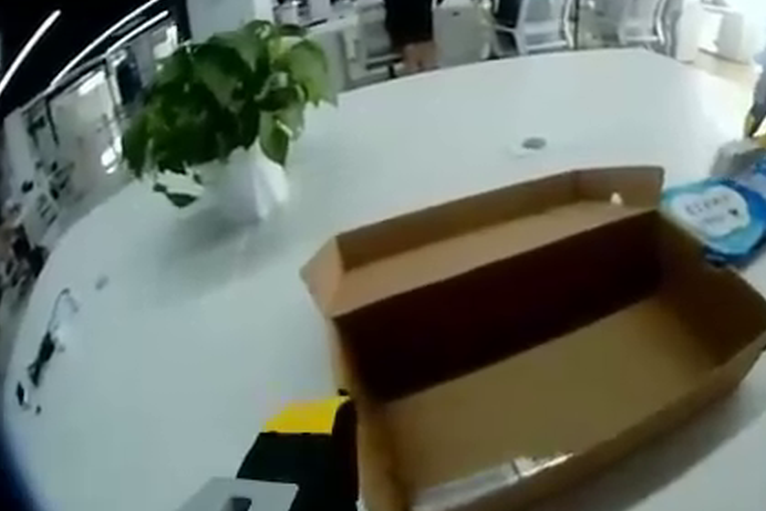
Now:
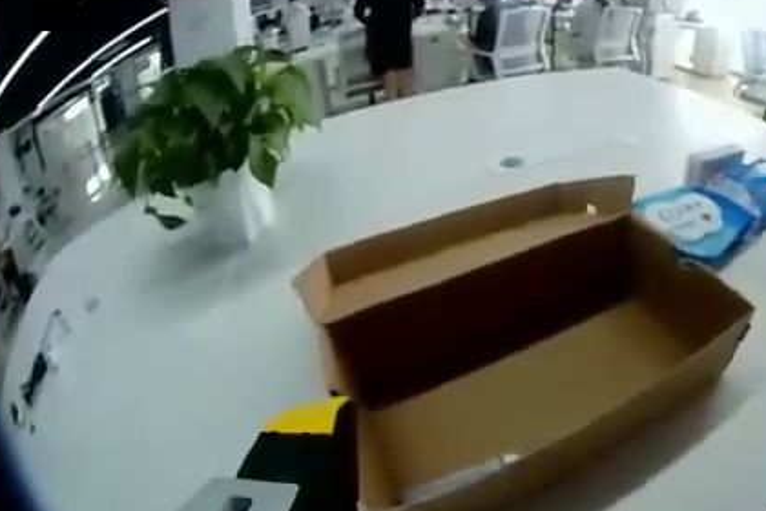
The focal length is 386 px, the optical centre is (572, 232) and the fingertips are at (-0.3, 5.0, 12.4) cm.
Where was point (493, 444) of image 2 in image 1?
[507, 446]
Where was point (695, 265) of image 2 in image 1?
[721, 264]
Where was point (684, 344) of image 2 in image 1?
[711, 350]
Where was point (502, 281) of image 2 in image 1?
[522, 275]
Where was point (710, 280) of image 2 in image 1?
[737, 282]
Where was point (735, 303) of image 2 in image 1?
[763, 311]
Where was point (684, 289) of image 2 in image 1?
[711, 290]
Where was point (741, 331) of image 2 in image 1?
out of view
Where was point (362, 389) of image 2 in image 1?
[369, 384]
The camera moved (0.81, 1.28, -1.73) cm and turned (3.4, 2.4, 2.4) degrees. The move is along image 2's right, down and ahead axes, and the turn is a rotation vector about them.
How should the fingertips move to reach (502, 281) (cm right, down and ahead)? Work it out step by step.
Same point in image 1: (522, 275)
Lens distortion: small
Without the rotation = (522, 275) rotated by (-3.4, -2.4, -2.4) degrees = (507, 301)
Parallax in y = 301 − 281 = 20 px
Pixels from centre = 301 − 232 = 69 px
Depth = (focal length × move down − pixels from centre × move ahead) ÷ parallax = (386 × 1.28 − 69 × (-1.73)) ÷ 20 = (494.08 − (-119.37)) ÷ 20 = 613.45 ÷ 20 = 30.7 cm
Right of the camera ≈ -5.7 cm
Down from the camera ≈ 4.0 cm
From the fingertips = (right, down, depth) − fingertips = (-5.7, 4.0, 30.7) − (-0.3, 5.0, 12.4) = (-5.4, -1.0, 18.3) cm
If I closed now, would that point be between the fingertips? no
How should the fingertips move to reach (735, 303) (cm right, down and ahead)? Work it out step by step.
Same point in image 1: (763, 311)
Lens distortion: significant, but it mostly cancels in the depth
Without the rotation = (763, 311) rotated by (-3.4, -2.4, -2.4) degrees = (749, 326)
Parallax in y = 326 − 303 = 23 px
Pixels from centre = 326 − 232 = 94 px
Depth = (focal length × move down − pixels from centre × move ahead) ÷ parallax = (386 × 1.28 − 94 × (-1.73)) ÷ 23 = (494.08 − (-162.62)) ÷ 23 = 656.7 ÷ 23 = 28.6 cm
Right of the camera ≈ 13.1 cm
Down from the camera ≈ 5.7 cm
From the fingertips = (right, down, depth) − fingertips = (13.1, 5.7, 28.6) − (-0.3, 5.0, 12.4) = (13.4, 0.7, 16.2) cm
If I closed now, would that point be between the fingertips? no
